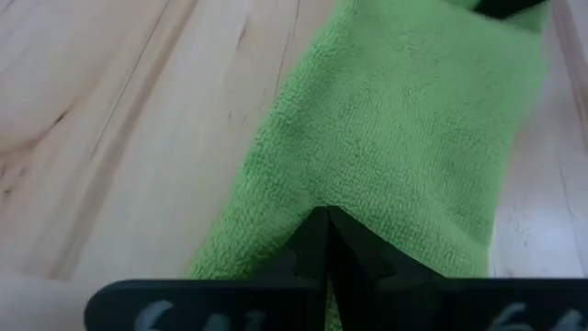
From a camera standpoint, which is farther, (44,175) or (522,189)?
(522,189)

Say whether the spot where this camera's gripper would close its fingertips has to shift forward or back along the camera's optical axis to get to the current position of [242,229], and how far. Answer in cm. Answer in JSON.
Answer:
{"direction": "back", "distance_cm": 2.1}

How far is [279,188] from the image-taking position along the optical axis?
0.10 m

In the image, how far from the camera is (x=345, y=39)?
0.397 feet

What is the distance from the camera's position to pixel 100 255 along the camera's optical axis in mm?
83

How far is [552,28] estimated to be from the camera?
17.5 cm

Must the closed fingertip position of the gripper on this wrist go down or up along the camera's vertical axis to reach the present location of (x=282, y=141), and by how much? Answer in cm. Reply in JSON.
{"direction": "up", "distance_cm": 2.8}

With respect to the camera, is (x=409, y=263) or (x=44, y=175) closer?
(x=409, y=263)

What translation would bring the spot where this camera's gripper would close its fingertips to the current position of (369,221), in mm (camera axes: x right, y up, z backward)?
(15, 1, 9)

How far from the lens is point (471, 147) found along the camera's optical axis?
121 mm

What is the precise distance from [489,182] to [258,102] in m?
0.10

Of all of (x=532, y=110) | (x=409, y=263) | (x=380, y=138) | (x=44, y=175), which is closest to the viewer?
(x=409, y=263)

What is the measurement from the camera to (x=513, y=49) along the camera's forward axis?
5.74 inches

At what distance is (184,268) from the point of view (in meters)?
0.09

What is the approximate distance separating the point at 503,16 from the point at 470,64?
49 mm

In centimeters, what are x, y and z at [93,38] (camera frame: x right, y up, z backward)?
(-7.3, 4.7, -10.6)

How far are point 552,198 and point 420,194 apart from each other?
0.232 ft

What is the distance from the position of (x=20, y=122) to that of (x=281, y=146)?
8.0cm

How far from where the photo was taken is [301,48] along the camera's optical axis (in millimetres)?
127

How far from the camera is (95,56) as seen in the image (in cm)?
10.3

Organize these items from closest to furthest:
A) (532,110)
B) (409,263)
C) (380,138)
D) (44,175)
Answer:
(409,263) → (44,175) → (380,138) → (532,110)

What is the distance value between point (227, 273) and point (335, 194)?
43mm

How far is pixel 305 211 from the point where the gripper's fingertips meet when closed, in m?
0.01

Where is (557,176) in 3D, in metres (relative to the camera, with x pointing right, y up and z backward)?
(0.119, -0.003, -0.134)

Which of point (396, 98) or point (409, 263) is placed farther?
point (396, 98)

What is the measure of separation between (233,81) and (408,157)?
0.07 m

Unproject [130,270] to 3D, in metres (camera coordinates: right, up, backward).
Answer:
(-0.047, -0.029, -0.083)
